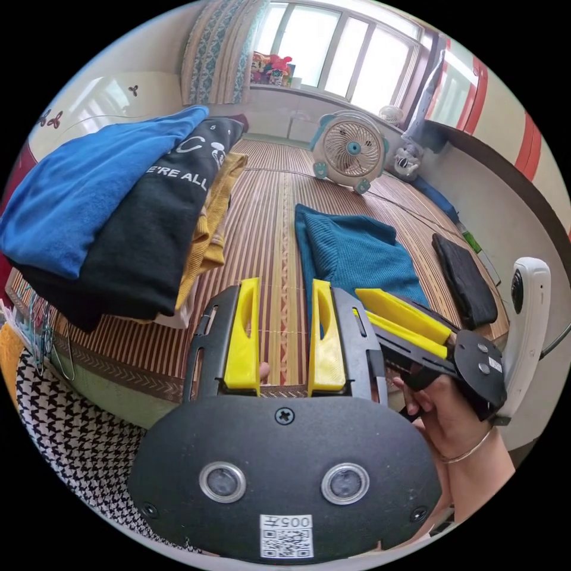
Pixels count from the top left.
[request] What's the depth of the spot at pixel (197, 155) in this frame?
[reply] Estimated at 146 mm.
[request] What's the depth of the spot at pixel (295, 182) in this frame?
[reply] Estimated at 556 mm.
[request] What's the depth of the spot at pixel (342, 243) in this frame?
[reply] Estimated at 342 mm.
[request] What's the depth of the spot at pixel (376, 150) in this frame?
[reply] Estimated at 507 mm.
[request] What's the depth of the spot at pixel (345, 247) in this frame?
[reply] Estimated at 338 mm.
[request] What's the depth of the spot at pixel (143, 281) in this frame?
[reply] Estimated at 87 mm.
